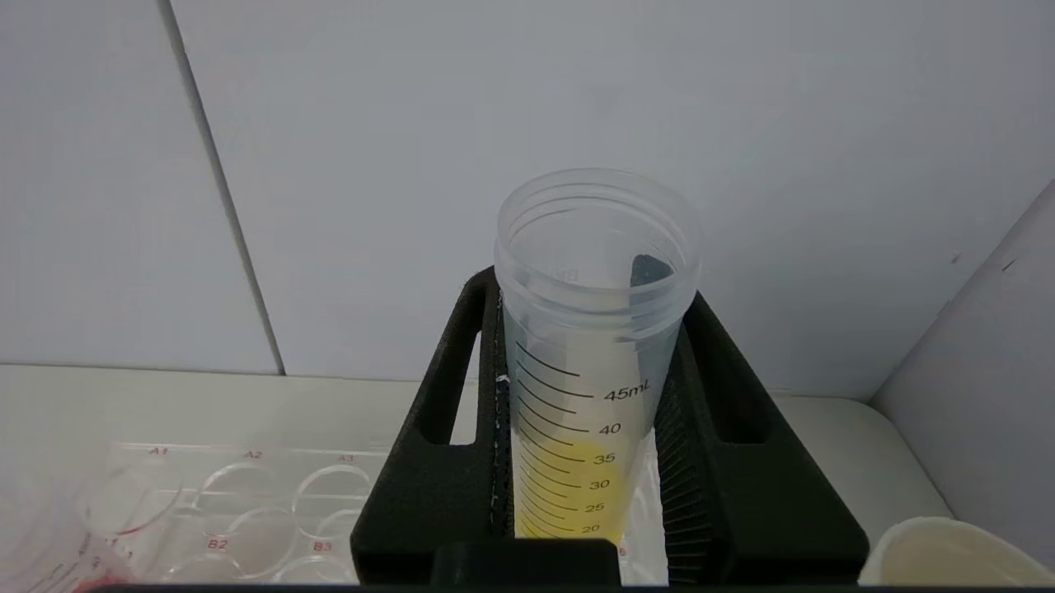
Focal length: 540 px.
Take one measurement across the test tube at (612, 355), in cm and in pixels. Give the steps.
Actual size ≈ 3.1 cm
Edges: (506, 349), (670, 359)
Size in pixels = √((670 − 506)² + (359 − 349)²) = 164 px
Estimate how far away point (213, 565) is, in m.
0.249
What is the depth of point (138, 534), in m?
0.257
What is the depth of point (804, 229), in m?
0.276
